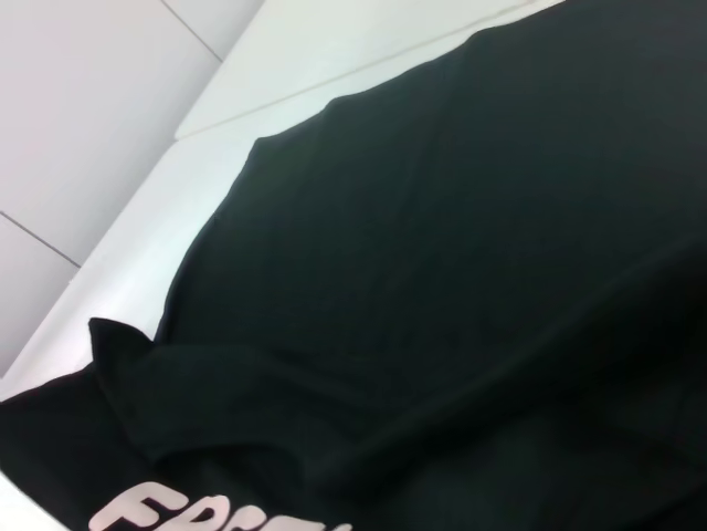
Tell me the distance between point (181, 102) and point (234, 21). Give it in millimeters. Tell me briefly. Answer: Estimated: 170 millimetres.
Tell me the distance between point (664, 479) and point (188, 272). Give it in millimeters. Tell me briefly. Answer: Estimated: 478 millimetres.
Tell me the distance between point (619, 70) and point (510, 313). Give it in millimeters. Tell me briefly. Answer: Estimated: 168 millimetres.
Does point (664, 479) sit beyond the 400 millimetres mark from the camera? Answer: no
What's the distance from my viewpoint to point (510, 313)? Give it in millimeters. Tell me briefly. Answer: Close to 335 millimetres.
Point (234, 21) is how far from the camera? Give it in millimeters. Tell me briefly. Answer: I'd say 1112 millimetres.
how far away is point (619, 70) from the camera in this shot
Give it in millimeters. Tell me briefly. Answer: That's 394 millimetres.
